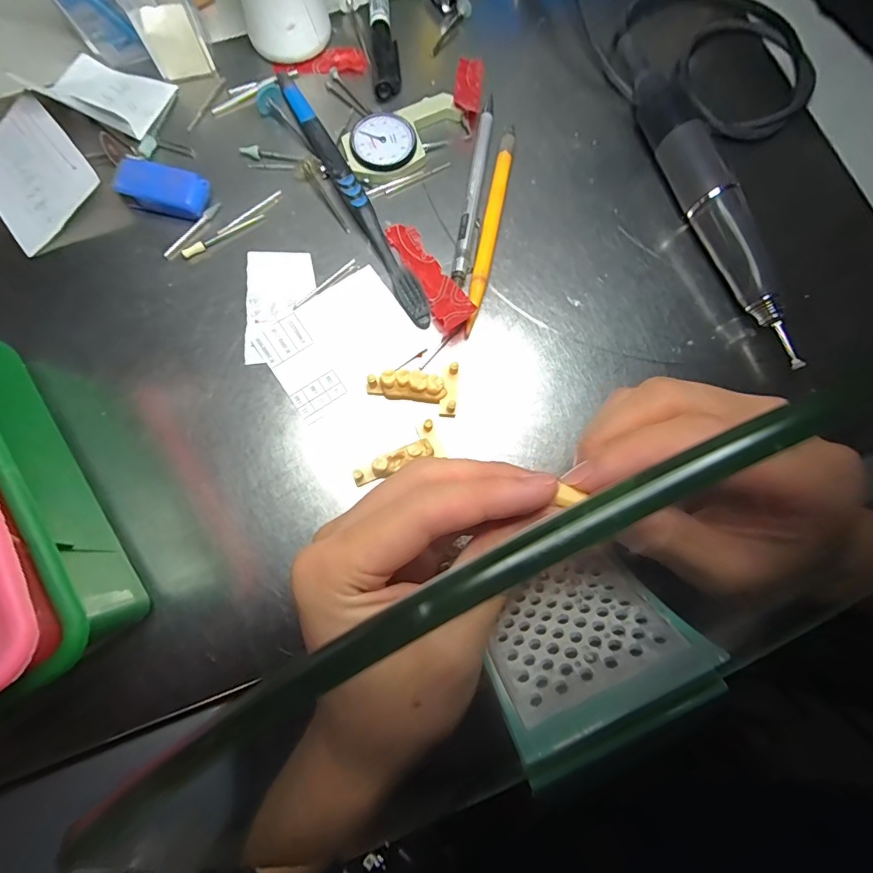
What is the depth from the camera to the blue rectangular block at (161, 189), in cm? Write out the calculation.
Opposite edges: (113, 177), (209, 202)
Real size across the line of sight: about 5.4 cm
Apparent size = sqrt((209 - 113)^2 + (202 - 177)^2) = 99 px
Focal length: about 460 px
Distance from the camera = focal length * real size / apparent size = 460 * 5.4 / 99 = 25.1 cm
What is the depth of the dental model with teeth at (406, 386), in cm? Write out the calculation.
Opposite edges: (366, 383), (457, 389)
Real size across the line of sight: about 4.6 cm
Apparent size = sqrt((457 - 366)^2 + (389 - 383)^2) = 91 px
Distance from the camera = focal length * real size / apparent size = 460 * 4.6 / 91 = 23.3 cm
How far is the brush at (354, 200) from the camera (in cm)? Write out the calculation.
Opposite edges: (283, 72), (428, 326)
Real size across the line of sight: about 16.3 cm
Apparent size = sqrt((428 - 283)^2 + (326 - 72)^2) = 292 px
Distance from the camera = focal length * real size / apparent size = 460 * 16.3 / 292 = 25.7 cm
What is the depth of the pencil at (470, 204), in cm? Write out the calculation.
Opposite edges: (491, 95), (458, 286)
Real size across the line of sight: about 11.0 cm
Apparent size = sqrt((491 - 458)^2 + (286 - 95)^2) = 194 px
Distance from the camera = focal length * real size / apparent size = 460 * 11.0 / 194 = 26.1 cm
